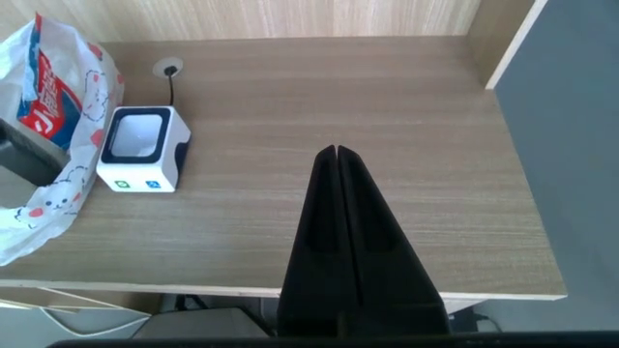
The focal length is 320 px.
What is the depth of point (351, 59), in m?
0.599
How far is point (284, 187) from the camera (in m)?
0.463
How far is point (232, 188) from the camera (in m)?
0.465
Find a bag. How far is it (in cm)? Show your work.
Pixel: (61, 78)
Opposite edges: (61, 24), (61, 233)
Apparent span = 233 − 24 = 209 px
Real span ≈ 28.3 cm
Depth = focal length × real span ÷ apparent span = 320 × 28.3 ÷ 209 = 43.3 cm
